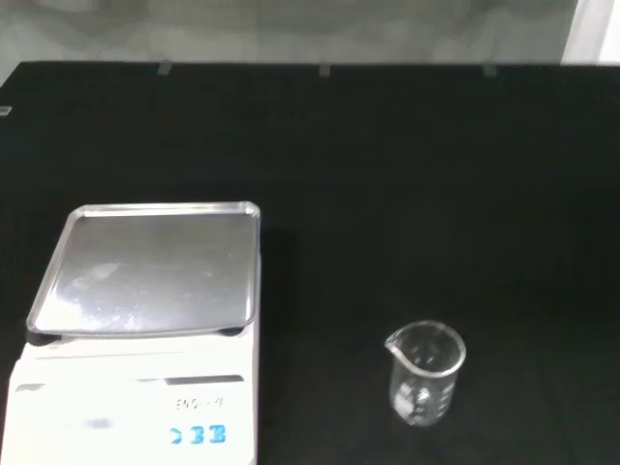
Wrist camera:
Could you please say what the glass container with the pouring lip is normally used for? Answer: Holding, mixing and pouring liquids.
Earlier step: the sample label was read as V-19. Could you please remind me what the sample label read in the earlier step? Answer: The sample label read V-19.
Work out how far the point at (462, 401) is from the camera's viewpoint. A rough figure will do. Tell me briefly. Answer: About 51 centimeters.
Say the depth of the scale at (144, 328). A rough figure will do. Tell me briefly. Answer: Depth: 48 centimeters.
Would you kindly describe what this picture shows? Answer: The picture shows an electronic scale with a metal pan on the left and an empty clear glass beaker on the right, both on a dark surface.
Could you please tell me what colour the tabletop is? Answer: The tabletop is black.
Please determine how far apart the point at (469, 379) and the scale at (144, 328) are. A rough figure will do. Tell me briefly. Answer: 28 centimeters or so.
Camera-to-point at (303, 397) range? A rough figure will do. Tell me briefly. Answer: I'd say 51 centimeters.
